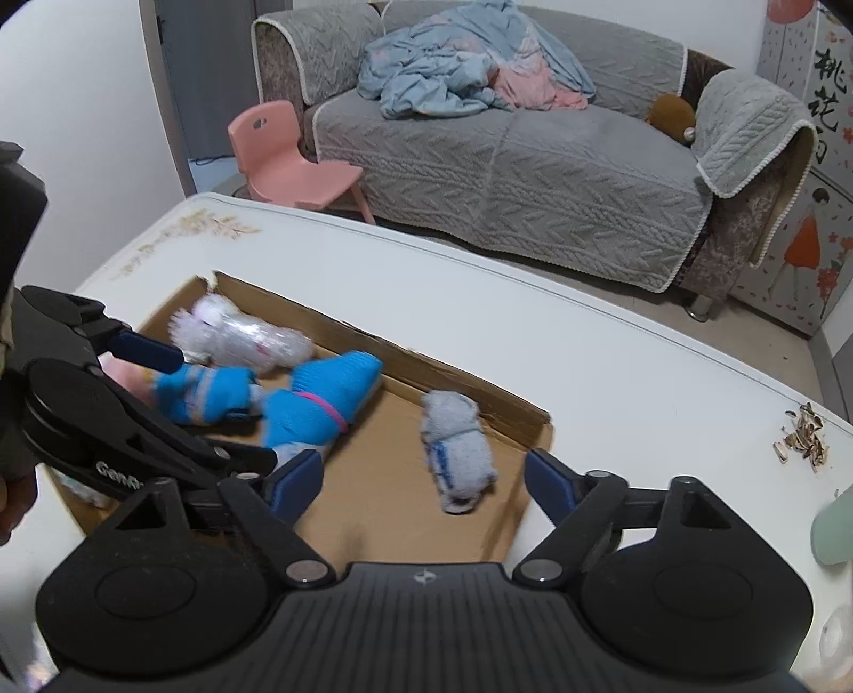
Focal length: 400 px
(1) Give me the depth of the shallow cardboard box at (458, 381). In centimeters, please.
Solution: It's roughly 25.1 cm from the lens.
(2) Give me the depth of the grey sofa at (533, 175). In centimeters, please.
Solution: It's roughly 89.2 cm from the lens.
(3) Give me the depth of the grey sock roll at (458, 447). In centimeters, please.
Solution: It's roughly 22.1 cm from the lens.
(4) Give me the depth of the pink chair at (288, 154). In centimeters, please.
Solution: It's roughly 102.8 cm from the lens.
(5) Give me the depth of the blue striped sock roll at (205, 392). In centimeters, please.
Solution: It's roughly 24.6 cm from the lens.
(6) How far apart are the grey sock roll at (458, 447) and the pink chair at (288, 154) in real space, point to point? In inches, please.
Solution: 44.8 in
